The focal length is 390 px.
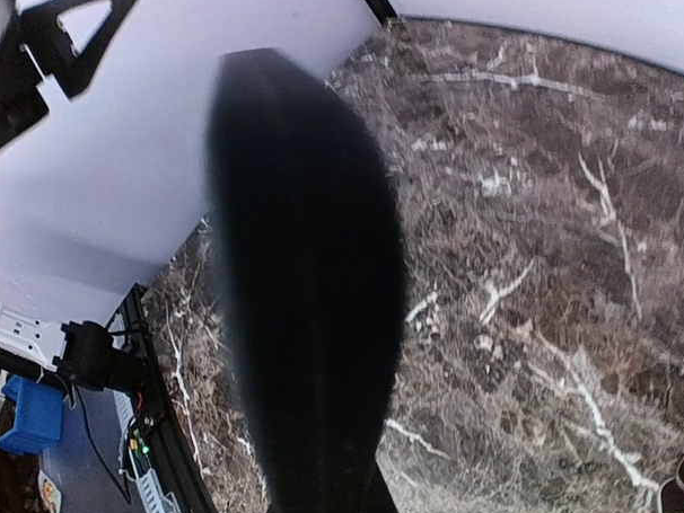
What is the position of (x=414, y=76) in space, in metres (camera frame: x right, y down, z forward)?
(0.106, -0.258, 0.509)

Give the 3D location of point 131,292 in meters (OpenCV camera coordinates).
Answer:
(-0.401, 0.069, 0.662)

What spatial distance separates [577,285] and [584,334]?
0.041 metres

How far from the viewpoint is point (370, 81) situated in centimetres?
55.6

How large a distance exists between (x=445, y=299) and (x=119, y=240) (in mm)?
566

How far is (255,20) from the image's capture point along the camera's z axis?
56.0 centimetres

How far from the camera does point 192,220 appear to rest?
678mm

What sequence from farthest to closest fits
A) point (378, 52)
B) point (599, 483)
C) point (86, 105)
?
point (378, 52)
point (86, 105)
point (599, 483)

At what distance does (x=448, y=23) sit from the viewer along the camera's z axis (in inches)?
20.89

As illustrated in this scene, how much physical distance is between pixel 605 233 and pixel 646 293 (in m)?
0.064

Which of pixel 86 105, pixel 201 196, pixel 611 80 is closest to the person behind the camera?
pixel 611 80

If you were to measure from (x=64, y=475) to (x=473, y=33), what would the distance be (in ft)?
3.476

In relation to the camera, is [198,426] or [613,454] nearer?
[613,454]

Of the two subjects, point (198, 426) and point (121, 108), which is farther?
point (121, 108)

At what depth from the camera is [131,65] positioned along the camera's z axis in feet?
1.600

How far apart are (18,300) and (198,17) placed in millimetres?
592

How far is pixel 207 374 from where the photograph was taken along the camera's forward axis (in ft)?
1.497

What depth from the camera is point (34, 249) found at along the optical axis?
523 mm

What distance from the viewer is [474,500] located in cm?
24.4

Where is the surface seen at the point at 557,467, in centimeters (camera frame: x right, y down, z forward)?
(15.8, 15.3, 22.4)

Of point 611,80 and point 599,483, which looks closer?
point 599,483

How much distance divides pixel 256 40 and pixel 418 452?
640mm

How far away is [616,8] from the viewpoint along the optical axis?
30.7 centimetres
